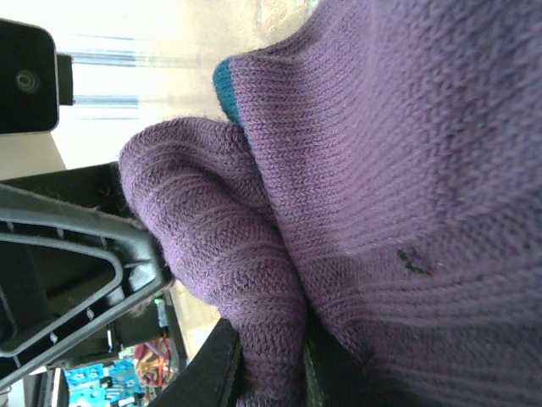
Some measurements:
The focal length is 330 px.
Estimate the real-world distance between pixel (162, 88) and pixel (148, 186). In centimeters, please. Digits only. 26.0
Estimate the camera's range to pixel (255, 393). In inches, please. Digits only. 2.7
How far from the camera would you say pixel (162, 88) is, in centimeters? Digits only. 31.2
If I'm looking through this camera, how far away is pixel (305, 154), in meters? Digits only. 0.080
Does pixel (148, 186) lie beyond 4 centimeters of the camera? Yes.
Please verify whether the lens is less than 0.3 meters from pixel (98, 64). No.
